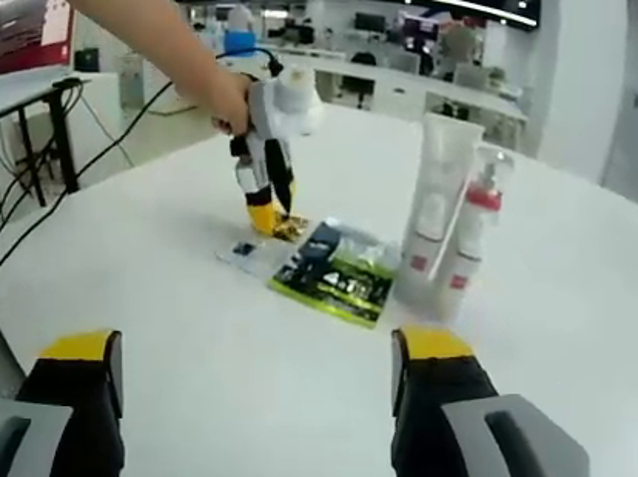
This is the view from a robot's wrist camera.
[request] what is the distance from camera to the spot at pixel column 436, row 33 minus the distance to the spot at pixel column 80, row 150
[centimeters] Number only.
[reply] 244.9
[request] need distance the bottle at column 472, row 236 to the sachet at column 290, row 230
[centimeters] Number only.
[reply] 23.8
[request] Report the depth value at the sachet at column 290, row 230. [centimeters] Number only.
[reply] 43.6
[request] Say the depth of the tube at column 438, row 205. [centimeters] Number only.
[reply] 29.5
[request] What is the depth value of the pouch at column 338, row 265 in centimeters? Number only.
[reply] 38.4
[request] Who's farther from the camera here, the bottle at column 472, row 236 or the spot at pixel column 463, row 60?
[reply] spot at pixel column 463, row 60
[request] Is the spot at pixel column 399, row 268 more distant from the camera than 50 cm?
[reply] No.
